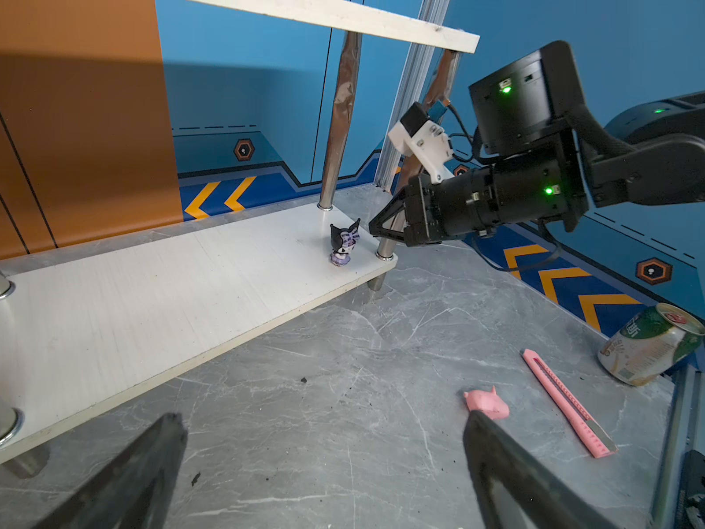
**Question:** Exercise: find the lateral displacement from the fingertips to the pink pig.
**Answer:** right by 20.2cm

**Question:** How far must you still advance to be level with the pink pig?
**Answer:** 18.7cm

